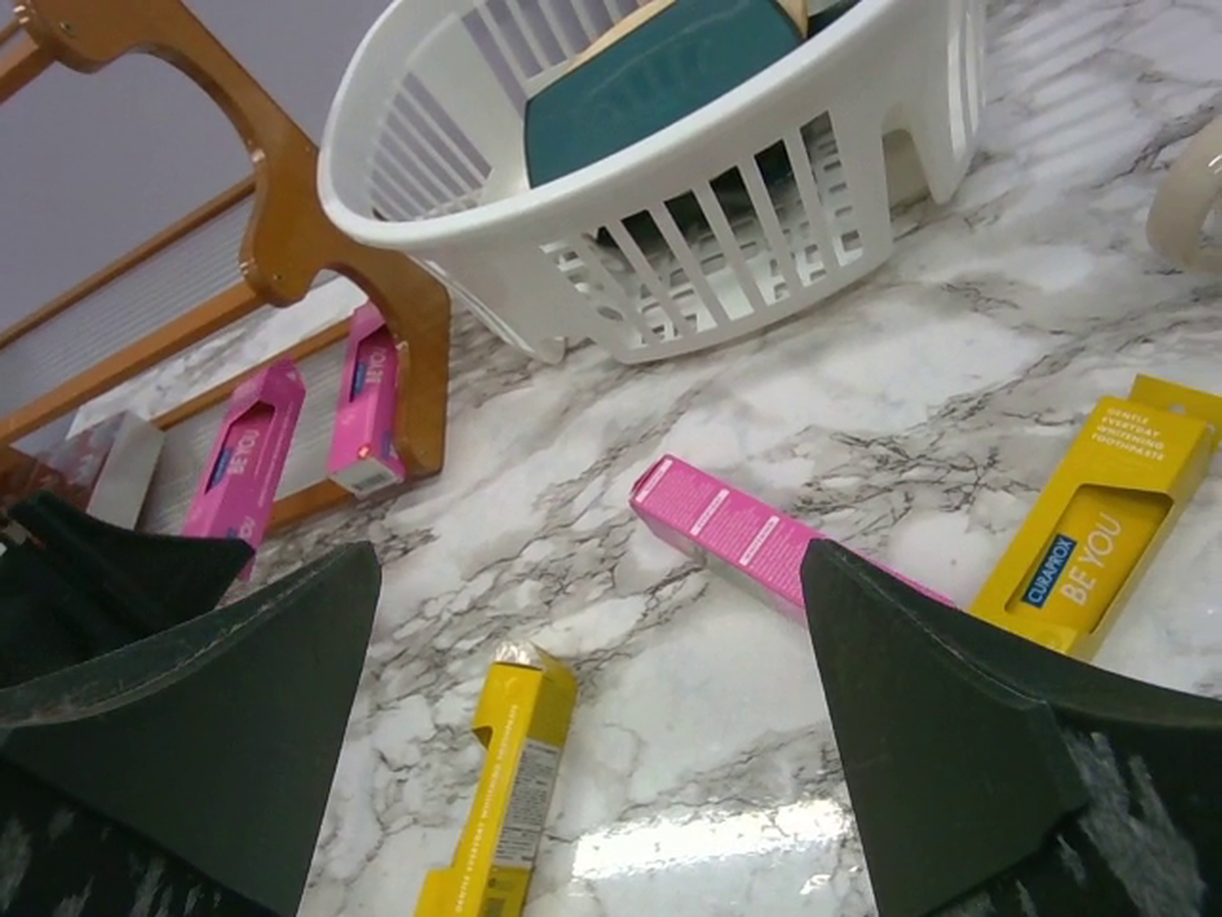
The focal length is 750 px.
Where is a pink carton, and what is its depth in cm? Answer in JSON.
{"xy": [235, 495], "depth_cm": 45.3}
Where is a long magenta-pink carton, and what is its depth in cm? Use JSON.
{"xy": [745, 539], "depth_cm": 34.0}
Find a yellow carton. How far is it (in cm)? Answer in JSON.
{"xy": [1135, 467], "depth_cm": 28.3}
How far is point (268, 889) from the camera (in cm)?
10.3
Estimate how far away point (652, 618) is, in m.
0.385
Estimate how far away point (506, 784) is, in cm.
33.5
